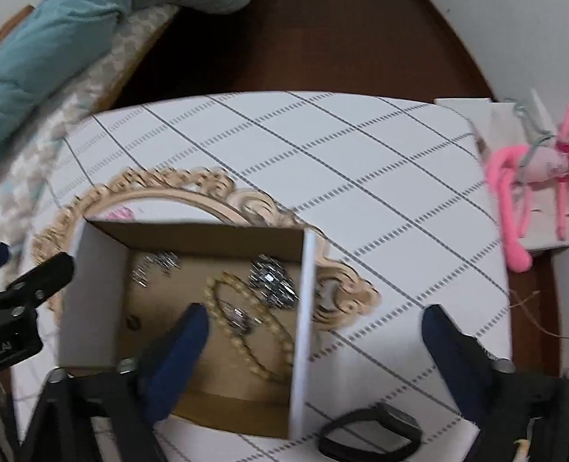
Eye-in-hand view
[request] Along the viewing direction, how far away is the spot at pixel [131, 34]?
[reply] Roughly 449 mm
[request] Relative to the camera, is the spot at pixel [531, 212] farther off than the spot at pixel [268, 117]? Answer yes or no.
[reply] Yes
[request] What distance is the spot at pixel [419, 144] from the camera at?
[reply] Roughly 251 mm
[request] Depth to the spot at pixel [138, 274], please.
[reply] Roughly 228 mm
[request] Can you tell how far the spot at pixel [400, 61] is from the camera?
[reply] Roughly 921 mm
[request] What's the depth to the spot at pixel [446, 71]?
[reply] Roughly 894 mm
